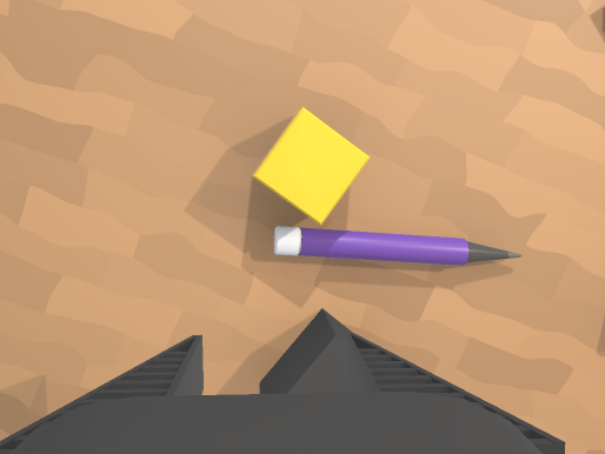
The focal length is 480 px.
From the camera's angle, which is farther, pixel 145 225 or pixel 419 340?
pixel 419 340

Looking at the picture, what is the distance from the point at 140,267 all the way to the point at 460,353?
15.7 centimetres

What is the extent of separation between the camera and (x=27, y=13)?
19.4cm

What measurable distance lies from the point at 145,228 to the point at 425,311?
0.14 meters

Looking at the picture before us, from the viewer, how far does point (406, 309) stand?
23.1 cm

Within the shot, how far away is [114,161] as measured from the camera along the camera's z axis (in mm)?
207

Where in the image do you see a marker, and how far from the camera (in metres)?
(383, 247), 0.212 metres

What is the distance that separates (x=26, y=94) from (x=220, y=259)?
10.9cm

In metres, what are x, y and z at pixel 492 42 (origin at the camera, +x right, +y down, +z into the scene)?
(0.086, -0.083, 0.218)

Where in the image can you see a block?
(311, 166)

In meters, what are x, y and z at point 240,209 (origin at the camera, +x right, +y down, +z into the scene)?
(-0.028, -0.008, 0.216)

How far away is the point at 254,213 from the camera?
21.7 centimetres

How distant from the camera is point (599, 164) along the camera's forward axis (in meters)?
0.23

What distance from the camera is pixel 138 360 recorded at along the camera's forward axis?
22.0 cm

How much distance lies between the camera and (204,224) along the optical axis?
215mm

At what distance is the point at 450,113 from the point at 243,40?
0.10 m

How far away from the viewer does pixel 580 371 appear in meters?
0.24
